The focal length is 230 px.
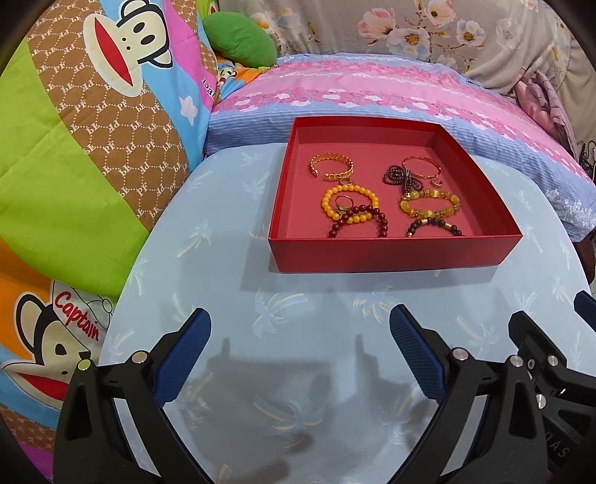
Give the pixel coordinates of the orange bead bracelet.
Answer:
[348, 205]

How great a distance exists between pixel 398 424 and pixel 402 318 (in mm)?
104

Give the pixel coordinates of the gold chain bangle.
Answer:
(332,168)

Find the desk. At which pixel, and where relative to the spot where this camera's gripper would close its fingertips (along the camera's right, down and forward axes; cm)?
(298,317), offset (0.0, 2.6, 4.8)

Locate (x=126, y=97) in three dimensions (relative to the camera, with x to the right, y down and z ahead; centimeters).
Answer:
(-23.2, -19.5, 19.7)

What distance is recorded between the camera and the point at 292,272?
0.20 metres

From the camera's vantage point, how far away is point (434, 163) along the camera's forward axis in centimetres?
28.7

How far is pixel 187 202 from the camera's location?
0.29 metres

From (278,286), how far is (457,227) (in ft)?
0.68

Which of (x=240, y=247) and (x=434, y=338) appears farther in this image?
(x=240, y=247)

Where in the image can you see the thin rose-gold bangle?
(423,166)

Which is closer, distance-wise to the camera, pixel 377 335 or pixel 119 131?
pixel 377 335

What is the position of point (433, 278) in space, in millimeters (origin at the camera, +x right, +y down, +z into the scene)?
(124, 34, 182)

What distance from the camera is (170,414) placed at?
0.13m

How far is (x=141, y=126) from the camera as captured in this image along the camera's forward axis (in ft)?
0.76

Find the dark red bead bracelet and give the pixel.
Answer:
[359, 221]

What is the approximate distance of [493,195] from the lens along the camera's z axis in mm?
183

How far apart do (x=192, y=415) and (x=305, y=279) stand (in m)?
0.16

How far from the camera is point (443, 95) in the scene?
0.45 meters

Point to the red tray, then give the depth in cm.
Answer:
(390, 257), 17.3 cm

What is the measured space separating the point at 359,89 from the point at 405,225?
0.40 meters

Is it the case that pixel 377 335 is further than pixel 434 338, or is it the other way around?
pixel 377 335

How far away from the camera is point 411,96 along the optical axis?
16.58 inches
